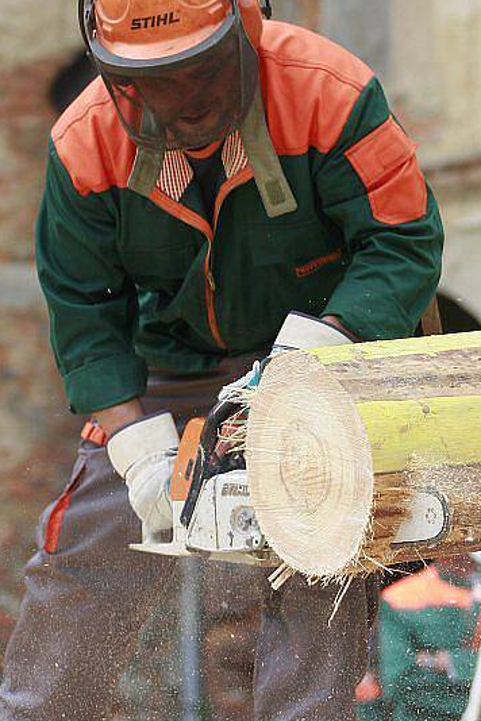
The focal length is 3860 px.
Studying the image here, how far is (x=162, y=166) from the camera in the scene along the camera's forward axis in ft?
27.4

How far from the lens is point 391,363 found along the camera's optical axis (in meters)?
7.44

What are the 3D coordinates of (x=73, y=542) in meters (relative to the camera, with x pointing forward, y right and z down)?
(9.16, -0.40, 0.43)

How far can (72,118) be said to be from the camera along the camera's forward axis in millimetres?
8637

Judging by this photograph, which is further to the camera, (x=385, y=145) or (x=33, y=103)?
(x=33, y=103)

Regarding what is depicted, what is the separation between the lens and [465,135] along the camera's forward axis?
2288 cm

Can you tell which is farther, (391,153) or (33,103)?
(33,103)

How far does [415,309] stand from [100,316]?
809mm

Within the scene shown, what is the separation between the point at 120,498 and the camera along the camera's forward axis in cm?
909

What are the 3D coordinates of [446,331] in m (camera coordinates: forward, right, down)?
(9.82, 0.52, -0.07)

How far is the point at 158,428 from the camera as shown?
8.65 m

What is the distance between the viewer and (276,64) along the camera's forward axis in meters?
8.27

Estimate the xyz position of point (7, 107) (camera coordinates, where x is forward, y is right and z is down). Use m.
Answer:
(25.53, -1.54, -1.67)

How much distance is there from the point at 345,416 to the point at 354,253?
4.02 feet

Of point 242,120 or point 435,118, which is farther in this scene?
point 435,118

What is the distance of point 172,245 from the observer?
28.1 feet

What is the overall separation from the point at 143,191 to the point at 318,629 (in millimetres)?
1022

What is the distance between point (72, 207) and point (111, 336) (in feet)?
1.22

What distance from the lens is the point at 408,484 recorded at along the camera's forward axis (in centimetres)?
740

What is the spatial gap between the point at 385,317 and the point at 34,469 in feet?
56.2

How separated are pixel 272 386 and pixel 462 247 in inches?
602
